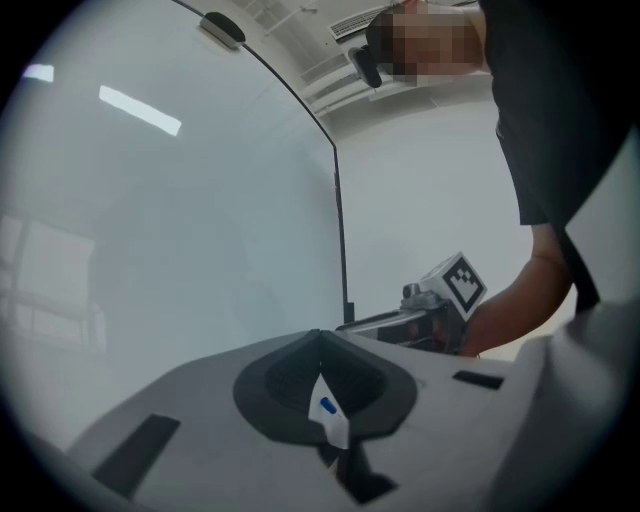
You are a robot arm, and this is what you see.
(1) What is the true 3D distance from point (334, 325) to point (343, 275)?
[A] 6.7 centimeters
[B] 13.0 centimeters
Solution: [B] 13.0 centimeters
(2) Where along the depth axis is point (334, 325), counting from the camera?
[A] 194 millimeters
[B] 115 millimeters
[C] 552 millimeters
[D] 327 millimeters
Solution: [D] 327 millimeters
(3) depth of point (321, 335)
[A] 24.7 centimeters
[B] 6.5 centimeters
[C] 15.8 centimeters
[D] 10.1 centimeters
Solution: [D] 10.1 centimeters
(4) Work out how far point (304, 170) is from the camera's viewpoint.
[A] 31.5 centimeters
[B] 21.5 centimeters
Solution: [A] 31.5 centimeters
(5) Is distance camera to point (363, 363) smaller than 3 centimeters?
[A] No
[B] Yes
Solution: [A] No
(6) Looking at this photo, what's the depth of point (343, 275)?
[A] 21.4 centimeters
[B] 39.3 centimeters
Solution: [B] 39.3 centimeters
